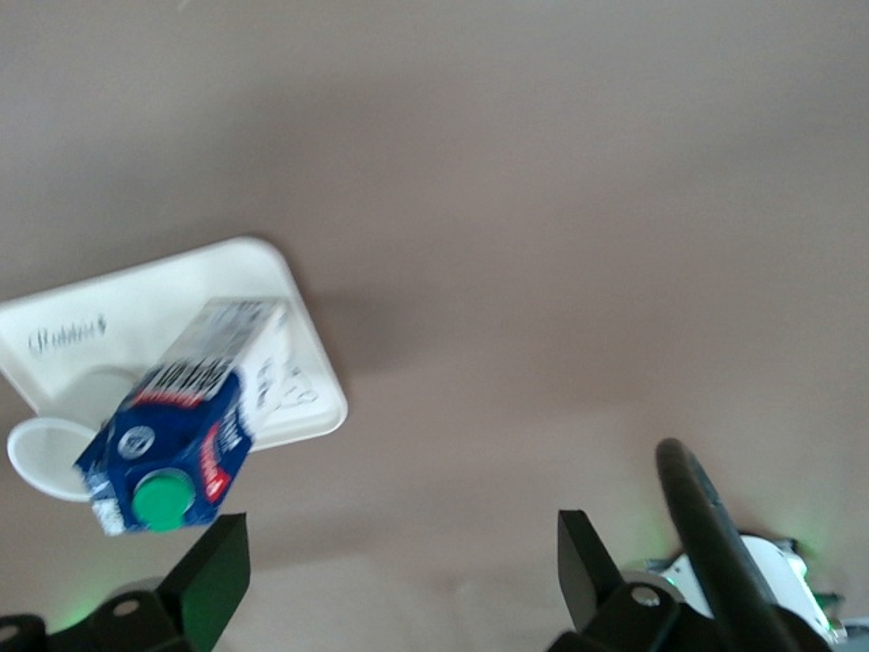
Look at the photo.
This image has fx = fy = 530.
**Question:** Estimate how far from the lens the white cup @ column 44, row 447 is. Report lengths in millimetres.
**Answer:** Around 480 mm.

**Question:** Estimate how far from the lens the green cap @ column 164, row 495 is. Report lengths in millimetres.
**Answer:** Around 318 mm.

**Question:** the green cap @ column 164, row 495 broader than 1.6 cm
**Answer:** Yep

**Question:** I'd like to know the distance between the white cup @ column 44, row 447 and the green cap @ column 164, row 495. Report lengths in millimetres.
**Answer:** Just about 255 mm.

